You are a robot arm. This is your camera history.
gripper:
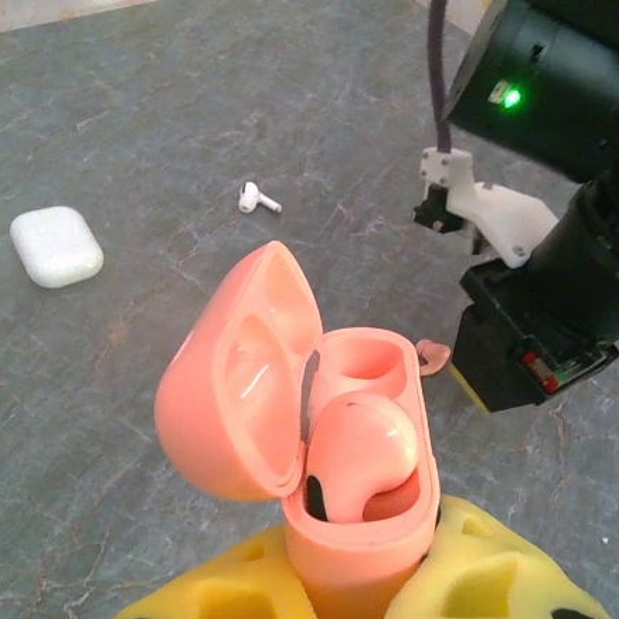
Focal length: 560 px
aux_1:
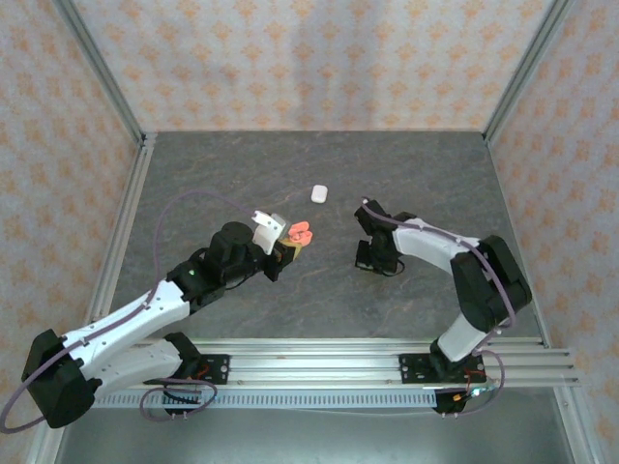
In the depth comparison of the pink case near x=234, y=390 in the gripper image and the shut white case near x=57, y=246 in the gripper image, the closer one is the pink case.
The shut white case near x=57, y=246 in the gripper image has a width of 4.5 centimeters.
